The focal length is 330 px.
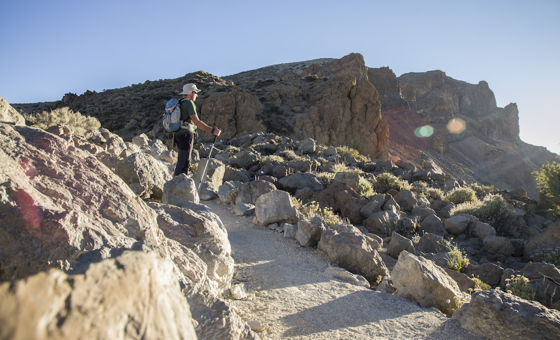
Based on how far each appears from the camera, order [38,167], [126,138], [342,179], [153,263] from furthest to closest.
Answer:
[126,138]
[342,179]
[38,167]
[153,263]

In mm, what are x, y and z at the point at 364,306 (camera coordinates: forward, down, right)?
(3225, 1323, 815)

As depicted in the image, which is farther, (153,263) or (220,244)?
(220,244)

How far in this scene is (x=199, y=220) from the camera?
3.18 meters

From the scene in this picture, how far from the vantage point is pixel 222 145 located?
63.3 ft

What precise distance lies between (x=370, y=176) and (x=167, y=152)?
6887 mm

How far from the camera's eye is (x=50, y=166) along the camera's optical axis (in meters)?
2.34

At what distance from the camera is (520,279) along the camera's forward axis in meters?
4.64

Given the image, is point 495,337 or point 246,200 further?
point 246,200

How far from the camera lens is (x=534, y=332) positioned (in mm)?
2645

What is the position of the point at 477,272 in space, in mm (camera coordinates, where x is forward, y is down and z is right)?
(5297, 1635, 3142)

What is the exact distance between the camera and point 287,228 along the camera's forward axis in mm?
5328

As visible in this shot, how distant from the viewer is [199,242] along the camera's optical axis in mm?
2988

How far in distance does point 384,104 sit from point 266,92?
31.0 m

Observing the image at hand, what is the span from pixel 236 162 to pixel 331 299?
8.08 m

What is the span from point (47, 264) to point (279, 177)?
7.79m

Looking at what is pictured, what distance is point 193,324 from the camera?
201cm

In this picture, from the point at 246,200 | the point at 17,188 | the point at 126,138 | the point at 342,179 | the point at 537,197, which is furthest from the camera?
the point at 537,197

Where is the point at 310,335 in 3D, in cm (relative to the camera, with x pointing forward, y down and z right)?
(260, 129, 24)

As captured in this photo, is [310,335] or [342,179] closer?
[310,335]

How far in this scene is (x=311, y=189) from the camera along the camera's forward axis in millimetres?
8203

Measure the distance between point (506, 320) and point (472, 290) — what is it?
5.61 ft

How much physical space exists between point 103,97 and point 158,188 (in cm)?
3894
